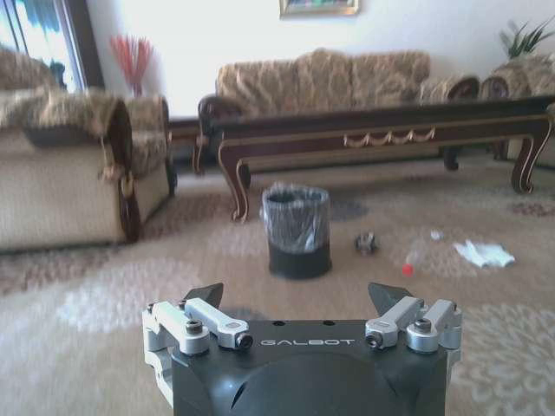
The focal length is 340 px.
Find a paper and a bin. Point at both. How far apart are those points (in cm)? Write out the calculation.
Paper: at (485, 253), depth ≈ 118.4 cm
Bin: at (297, 231), depth ≈ 107.9 cm
Difference in the image plane ≈ 66.4 cm
Depth difference = 118.4 - 107.9 = 10.5 cm
Straight-line distance = √(difference in the image plane² + depth difference²) = √(66.4² + 10.5²) = 67.2 cm
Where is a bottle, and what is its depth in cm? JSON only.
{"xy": [414, 256], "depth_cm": 114.3}
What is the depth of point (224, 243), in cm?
148.6
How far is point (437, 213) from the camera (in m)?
1.635
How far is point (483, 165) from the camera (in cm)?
257.0
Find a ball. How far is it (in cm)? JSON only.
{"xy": [366, 243], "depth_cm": 126.2}
